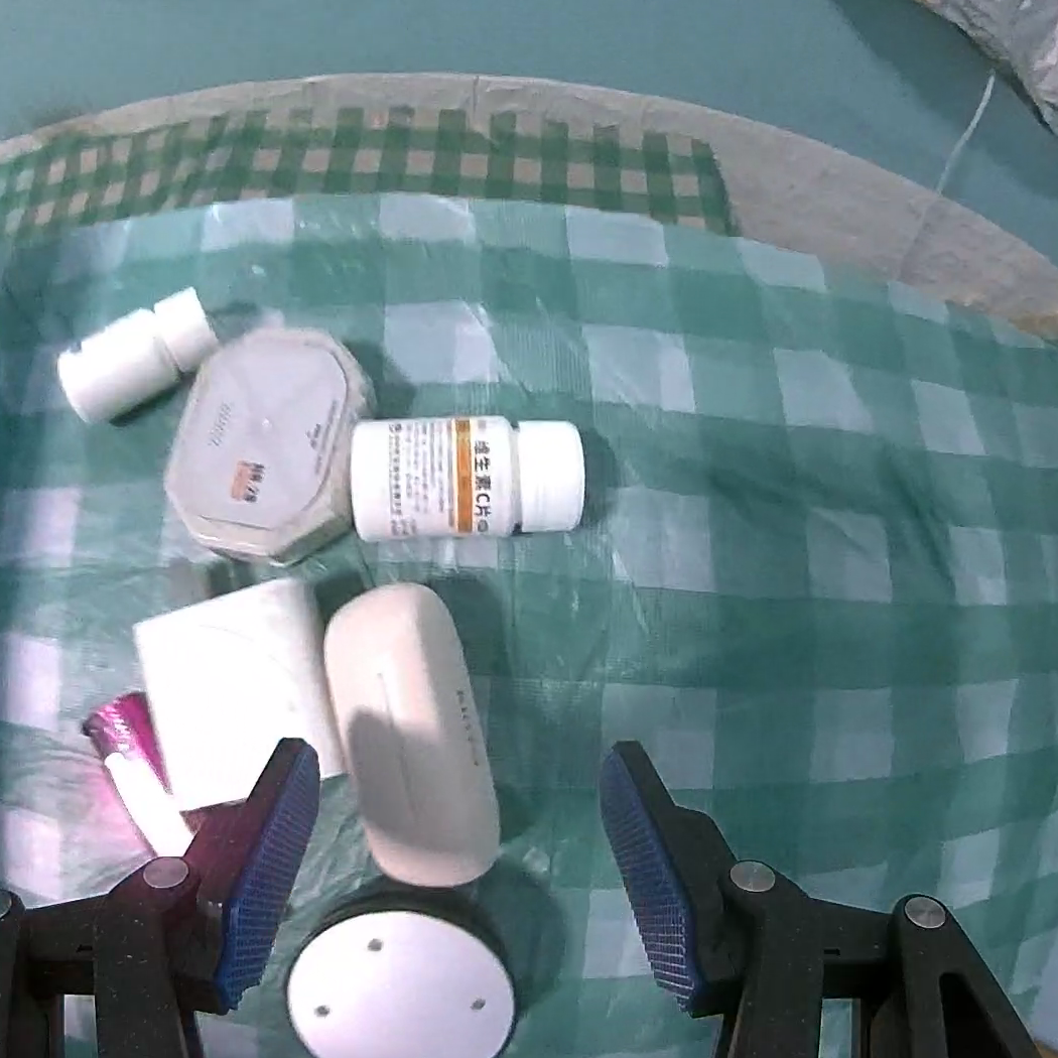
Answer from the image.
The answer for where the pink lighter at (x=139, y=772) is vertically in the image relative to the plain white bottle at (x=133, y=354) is down.
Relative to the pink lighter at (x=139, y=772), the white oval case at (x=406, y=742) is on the right in the image.
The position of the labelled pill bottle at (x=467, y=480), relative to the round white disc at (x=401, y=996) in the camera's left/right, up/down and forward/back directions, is 0.6 in to the right, 5.0 in up and 0.6 in forward.
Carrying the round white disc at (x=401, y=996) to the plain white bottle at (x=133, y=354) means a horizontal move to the left in the frame.
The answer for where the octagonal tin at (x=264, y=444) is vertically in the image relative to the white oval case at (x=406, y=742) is up.
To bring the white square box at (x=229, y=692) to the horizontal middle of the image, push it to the right.
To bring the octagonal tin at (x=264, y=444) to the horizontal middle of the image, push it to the right.
